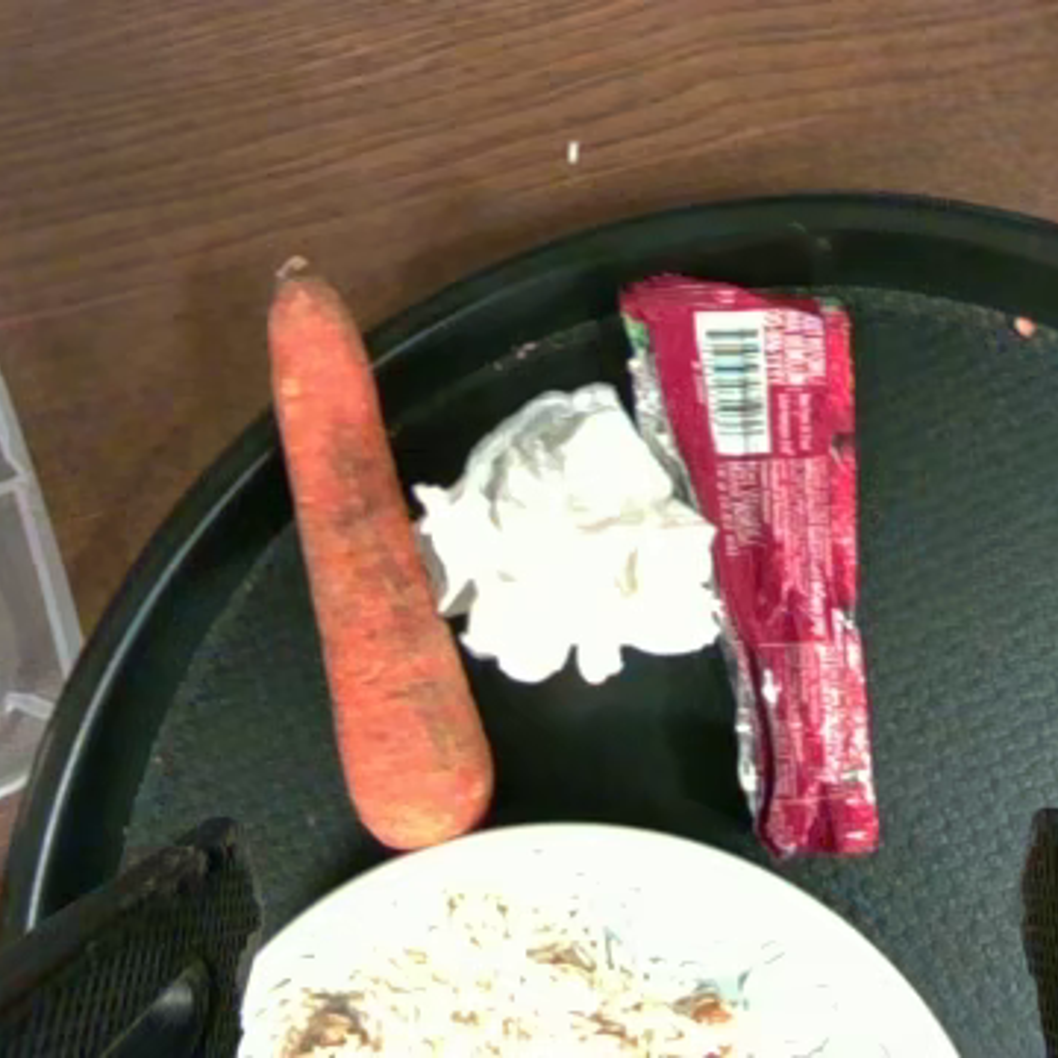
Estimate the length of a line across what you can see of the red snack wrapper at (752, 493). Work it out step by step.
Physical size ≈ 12.9 cm
Opposite edges: (732, 288), (788, 853)
Apparent size = √((788 - 732)² + (853 - 288)²) = 568 px
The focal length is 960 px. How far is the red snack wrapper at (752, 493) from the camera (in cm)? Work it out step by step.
Depth = focal length × physical size / apparent size = 960 × 12.9 / 568 = 21.8 cm
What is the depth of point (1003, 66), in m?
0.244
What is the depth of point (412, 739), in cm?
20.0
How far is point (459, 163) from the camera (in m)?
0.244
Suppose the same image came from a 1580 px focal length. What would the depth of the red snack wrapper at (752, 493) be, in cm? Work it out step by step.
Depth = focal length × physical size / apparent size = 1580 × 12.9 / 568 = 35.9 cm
